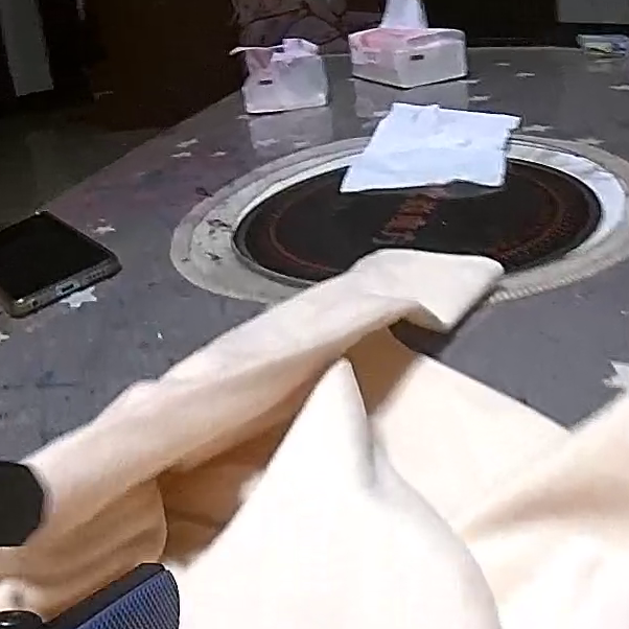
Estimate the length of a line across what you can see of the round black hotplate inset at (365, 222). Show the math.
Real span ≈ 23.8 cm
Endpoints: (236, 229), (600, 210)
Apparent span = √((600 - 236)² + (229 - 210)²) = 364 px
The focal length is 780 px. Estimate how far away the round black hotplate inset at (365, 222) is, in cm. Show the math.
Distance from the camera = focal length · real span / apparent span = 780 · 23.8 / 364 = 51.0 cm
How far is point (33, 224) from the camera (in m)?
0.533
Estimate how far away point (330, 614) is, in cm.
19.0
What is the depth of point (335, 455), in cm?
23.2
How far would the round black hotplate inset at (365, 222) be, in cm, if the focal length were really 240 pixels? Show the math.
Distance from the camera = focal length · real span / apparent span = 240 · 23.8 / 364 = 15.7 cm
